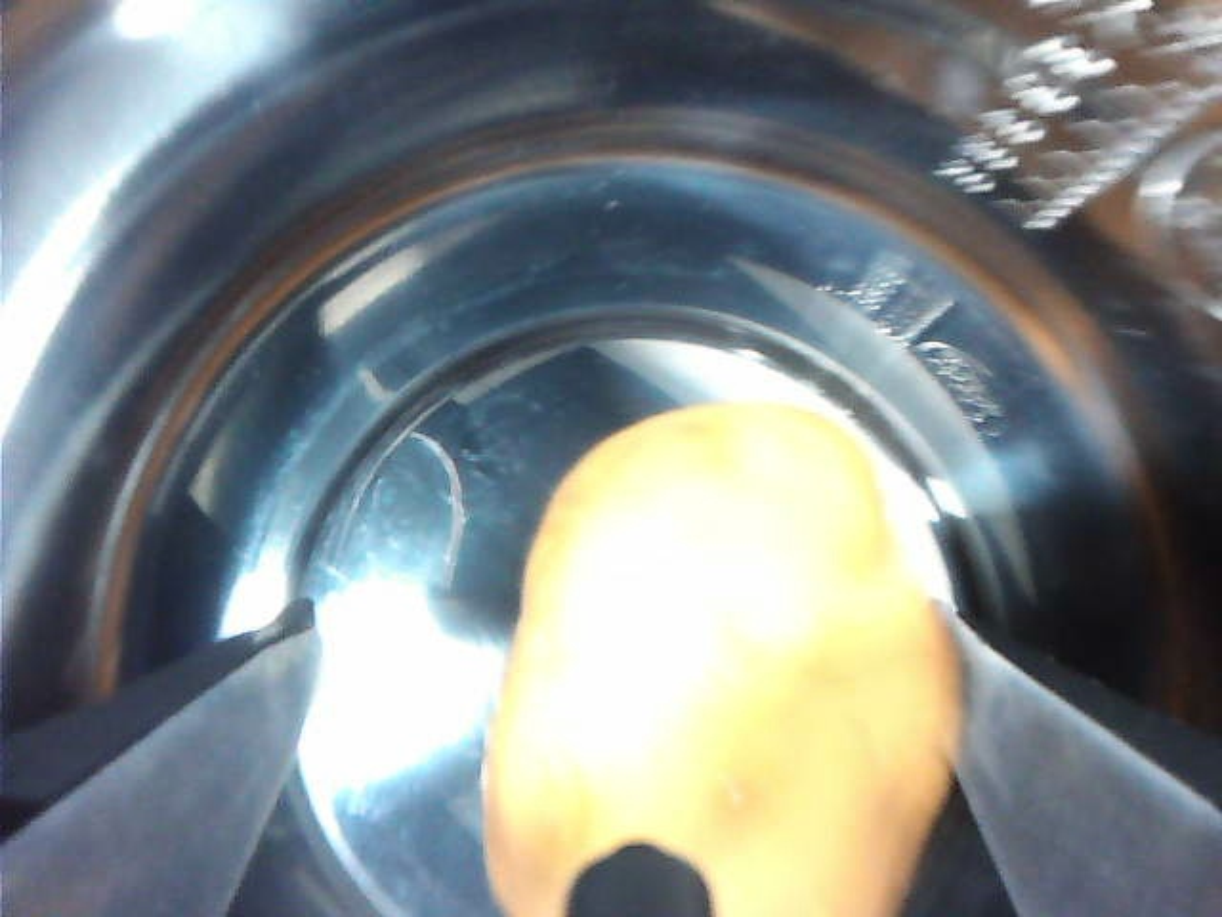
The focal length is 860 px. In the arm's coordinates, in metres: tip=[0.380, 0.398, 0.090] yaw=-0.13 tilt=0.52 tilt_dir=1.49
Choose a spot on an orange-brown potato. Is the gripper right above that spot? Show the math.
Orange-brown potato: pixel (732, 692)
Going straight down, the gripper lands at: (625, 622)
Gap right in the picture: about 0.012 m
Gap up in the picture: about -0.006 m
Picture right, in the arm's axes = (cos(yaw), sin(yaw)) = (cos(-0.13), sin(-0.13)) = (0.992, -0.130)
Picture up, in the arm's axes = (-sin(yaw), cos(yaw)) = (0.130, 0.992)
Move = gap right * picture right + gap up * picture up = 0.012 * (0.992, -0.130) + (-0.006) * (0.130, 0.992) = (0.011, -0.008) m
Goal = tip + move = (0.380, 0.398) + (0.011, -0.008) = (0.391, 0.390) m
Distance to move = sqrt(0.011^2 + (-0.008)^2) = 0.014 m
Lined up (within 0.02 m)? 0.014 < 0.02, so yes
